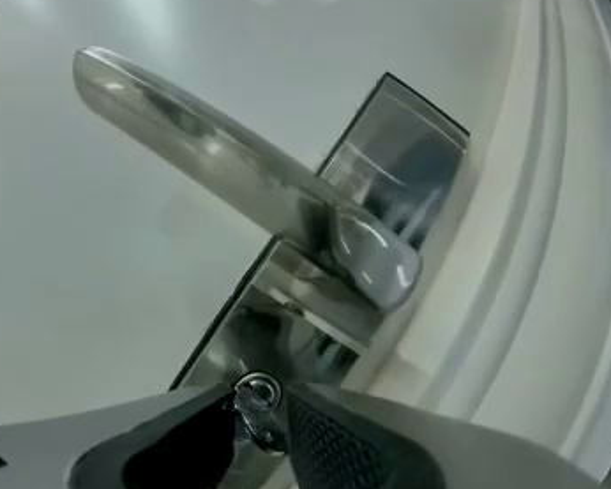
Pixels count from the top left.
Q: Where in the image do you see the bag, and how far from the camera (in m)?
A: I don't see the bag anywhere in the frame.
Q: Could you estimate how far the surface at (x=295, y=375) is from the camera? Reply in plain English.
A: Estimated at 0.120 metres.
Q: Which of these is closer to the viewer: the surface at (x=256, y=36) or the surface at (x=316, y=329)? Reply in plain English.
A: The closer one is the surface at (x=316, y=329).
Q: From where this photo was taken, how far away is the handle seen at (x=219, y=156)? Reply in plain English.
A: Roughly 0.071 metres.
